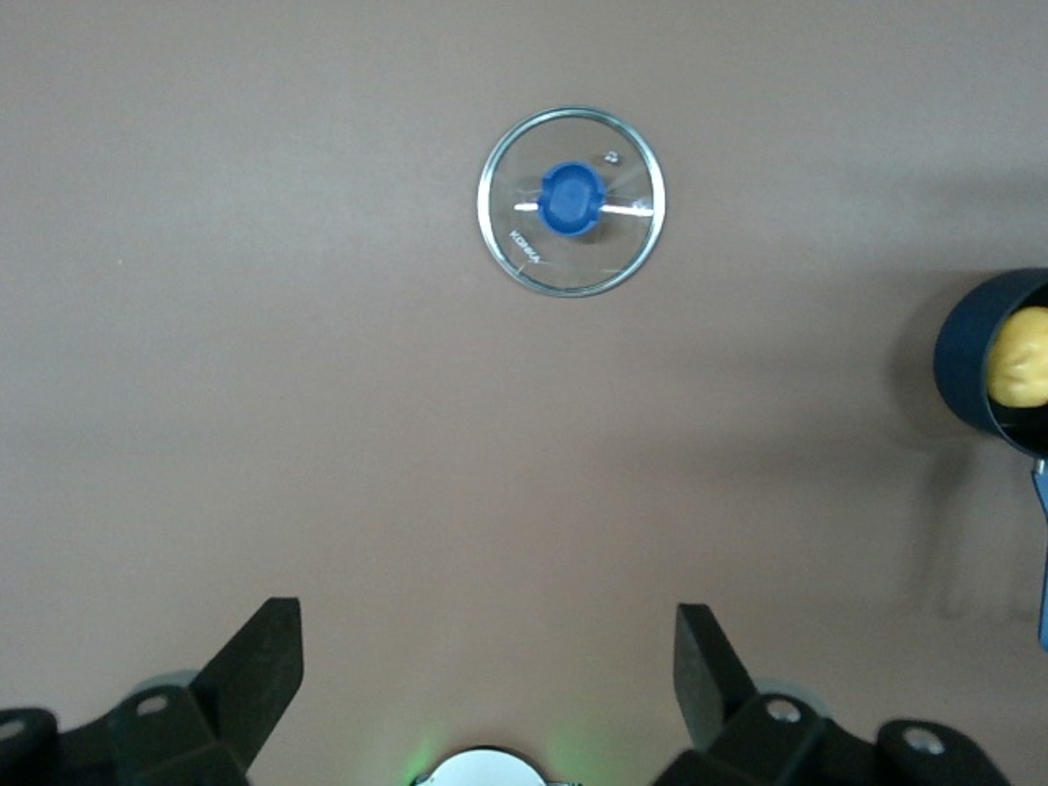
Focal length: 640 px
> Give me the width of the blue knob near column 573, row 187, please.
51 mm
> please estimate depth for the blue knob near column 573, row 187
532 mm
